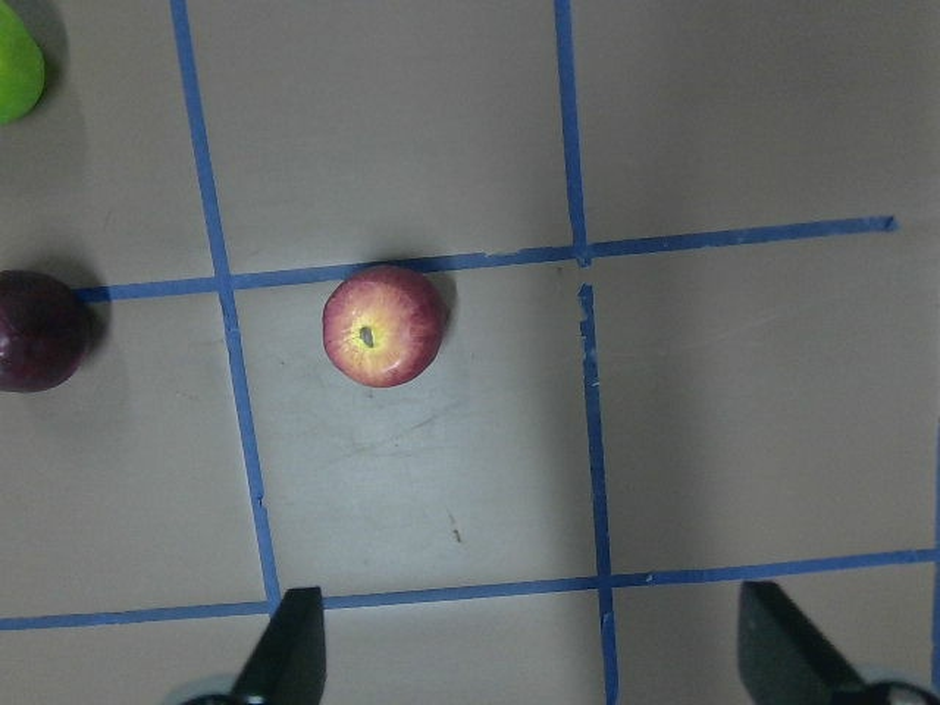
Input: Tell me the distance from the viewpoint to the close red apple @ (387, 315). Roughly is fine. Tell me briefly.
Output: Looks like 400mm.
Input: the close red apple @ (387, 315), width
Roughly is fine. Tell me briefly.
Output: Around 76mm, I'd say.
